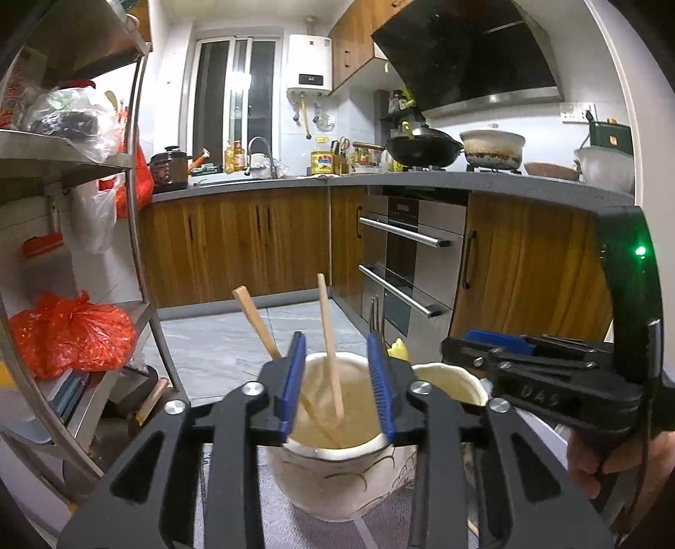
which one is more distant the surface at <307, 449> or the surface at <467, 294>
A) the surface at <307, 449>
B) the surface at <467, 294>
B
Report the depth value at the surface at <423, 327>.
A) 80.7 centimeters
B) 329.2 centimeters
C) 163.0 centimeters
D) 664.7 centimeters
A
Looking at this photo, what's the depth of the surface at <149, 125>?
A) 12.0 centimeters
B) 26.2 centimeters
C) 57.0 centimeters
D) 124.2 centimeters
D
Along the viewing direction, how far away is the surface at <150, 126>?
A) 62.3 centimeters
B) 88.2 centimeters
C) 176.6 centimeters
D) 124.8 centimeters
D
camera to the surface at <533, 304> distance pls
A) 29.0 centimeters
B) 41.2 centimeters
B
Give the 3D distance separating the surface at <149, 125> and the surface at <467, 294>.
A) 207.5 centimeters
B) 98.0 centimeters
A
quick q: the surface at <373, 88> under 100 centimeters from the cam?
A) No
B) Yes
A
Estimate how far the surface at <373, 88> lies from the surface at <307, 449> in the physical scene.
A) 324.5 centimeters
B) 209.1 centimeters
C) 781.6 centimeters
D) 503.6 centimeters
B
